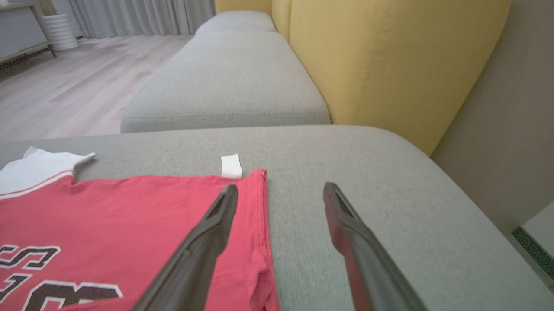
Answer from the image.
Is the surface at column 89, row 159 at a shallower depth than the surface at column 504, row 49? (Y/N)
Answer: Y.
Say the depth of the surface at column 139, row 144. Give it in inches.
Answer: 13.8
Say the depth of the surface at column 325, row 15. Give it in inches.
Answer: 26.0
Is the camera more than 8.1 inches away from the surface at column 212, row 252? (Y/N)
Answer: N.
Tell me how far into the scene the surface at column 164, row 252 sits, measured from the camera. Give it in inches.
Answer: 7.9
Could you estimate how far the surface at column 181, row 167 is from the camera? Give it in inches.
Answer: 11.9
